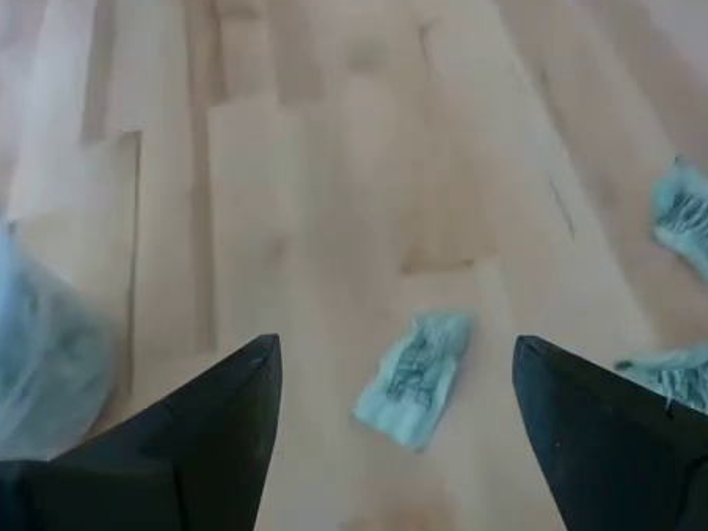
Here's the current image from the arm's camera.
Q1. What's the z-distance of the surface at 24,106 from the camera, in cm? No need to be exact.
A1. Depth: 34cm.

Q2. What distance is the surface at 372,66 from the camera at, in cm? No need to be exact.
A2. Roughly 29cm.

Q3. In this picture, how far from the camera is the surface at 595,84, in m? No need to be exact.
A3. Around 0.25m.

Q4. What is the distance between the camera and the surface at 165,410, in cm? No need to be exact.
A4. 7cm from the camera.

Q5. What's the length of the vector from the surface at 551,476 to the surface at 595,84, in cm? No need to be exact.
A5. About 22cm, straight-line.

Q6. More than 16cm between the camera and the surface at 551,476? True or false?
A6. false

